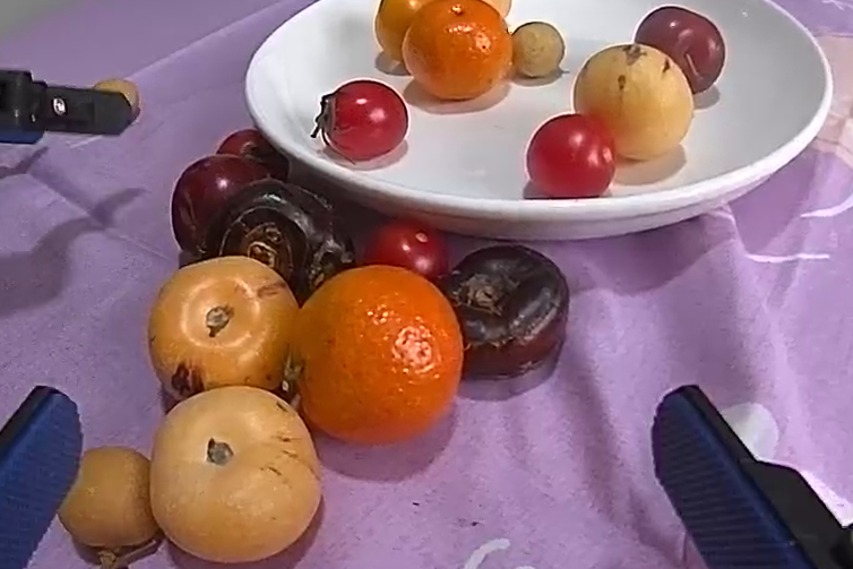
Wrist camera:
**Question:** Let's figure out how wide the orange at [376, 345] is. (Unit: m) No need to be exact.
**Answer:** 0.04 m

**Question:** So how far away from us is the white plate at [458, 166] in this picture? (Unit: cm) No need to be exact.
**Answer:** 27 cm

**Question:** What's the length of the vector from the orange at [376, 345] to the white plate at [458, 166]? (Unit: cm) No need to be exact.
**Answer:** 12 cm

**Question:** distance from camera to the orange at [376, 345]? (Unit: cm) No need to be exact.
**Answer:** 16 cm

